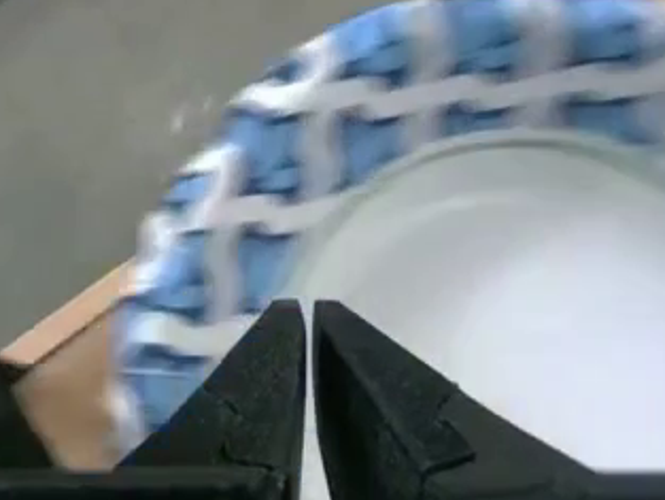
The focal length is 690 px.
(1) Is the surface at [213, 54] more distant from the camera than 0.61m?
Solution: yes
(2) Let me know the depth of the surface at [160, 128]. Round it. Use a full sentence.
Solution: The estimated depth of the surface at [160, 128] from the camera is 1.3m.
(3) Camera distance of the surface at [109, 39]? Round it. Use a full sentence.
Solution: The surface at [109, 39] appears at a camera distance of 1.4m.
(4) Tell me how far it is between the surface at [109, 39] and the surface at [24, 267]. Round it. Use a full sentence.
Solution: The distance from the surface at [109, 39] to the surface at [24, 267] is 0.5m.
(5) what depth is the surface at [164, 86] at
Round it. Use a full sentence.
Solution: The distance from the camera to the surface at [164, 86] is 1.3m.
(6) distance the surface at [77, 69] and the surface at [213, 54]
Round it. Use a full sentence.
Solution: The real-world distance between the surface at [77, 69] and the surface at [213, 54] is approximately 0.3m.
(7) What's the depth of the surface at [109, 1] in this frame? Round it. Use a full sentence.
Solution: The z-distance from the camera to the surface at [109, 1] is 1.4m.
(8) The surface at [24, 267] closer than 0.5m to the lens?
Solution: no
